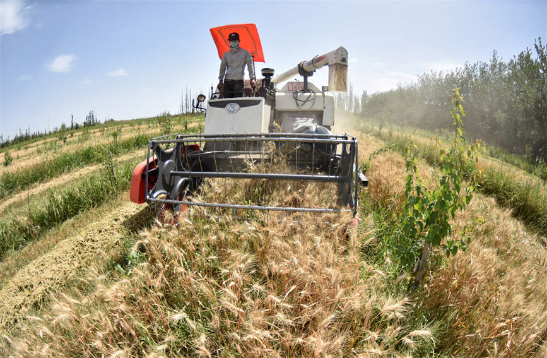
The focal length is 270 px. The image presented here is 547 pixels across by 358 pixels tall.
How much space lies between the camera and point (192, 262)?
2146 millimetres

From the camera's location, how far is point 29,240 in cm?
446

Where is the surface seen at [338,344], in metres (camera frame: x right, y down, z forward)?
(0.34, 0.88, 1.44)

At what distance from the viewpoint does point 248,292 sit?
185 centimetres

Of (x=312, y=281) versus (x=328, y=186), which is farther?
(x=328, y=186)

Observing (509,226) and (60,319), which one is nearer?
(60,319)

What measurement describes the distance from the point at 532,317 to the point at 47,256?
16.3 feet

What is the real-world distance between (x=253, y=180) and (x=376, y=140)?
9.54 m

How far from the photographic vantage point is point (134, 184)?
122 inches

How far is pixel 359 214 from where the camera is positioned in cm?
363

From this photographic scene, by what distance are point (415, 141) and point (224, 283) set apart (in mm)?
11770

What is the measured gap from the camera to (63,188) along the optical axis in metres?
5.61

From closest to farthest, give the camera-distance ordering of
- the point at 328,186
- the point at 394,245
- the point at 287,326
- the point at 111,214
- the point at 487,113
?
the point at 287,326 → the point at 394,245 → the point at 328,186 → the point at 111,214 → the point at 487,113

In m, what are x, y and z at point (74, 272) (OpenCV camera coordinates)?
(-2.21, 1.04, 3.02)

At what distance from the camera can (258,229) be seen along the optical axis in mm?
2320

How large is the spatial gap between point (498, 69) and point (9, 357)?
1298 inches

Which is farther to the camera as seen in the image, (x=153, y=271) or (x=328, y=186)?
(x=328, y=186)

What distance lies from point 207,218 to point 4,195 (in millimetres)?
8505

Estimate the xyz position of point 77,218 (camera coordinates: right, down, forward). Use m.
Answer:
(-3.28, 0.66, 4.56)

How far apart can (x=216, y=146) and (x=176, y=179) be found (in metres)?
1.55

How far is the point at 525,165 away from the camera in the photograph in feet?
38.4

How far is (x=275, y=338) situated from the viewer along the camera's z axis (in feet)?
5.52

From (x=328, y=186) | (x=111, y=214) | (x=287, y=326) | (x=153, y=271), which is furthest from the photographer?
(x=111, y=214)
